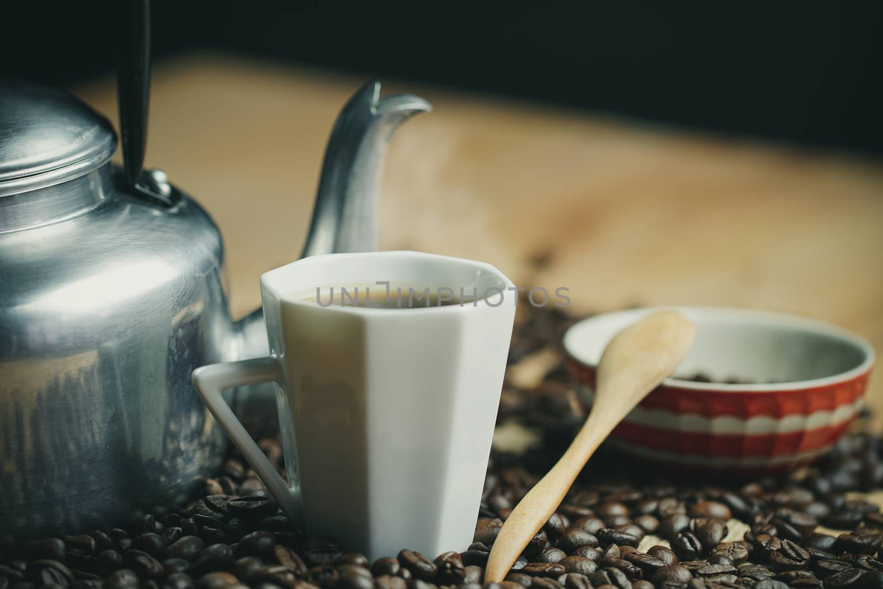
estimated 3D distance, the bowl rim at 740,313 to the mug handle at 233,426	8.9 inches
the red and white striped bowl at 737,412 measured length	3.9 inches
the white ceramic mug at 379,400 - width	3.4 inches
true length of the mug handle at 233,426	2.0 inches
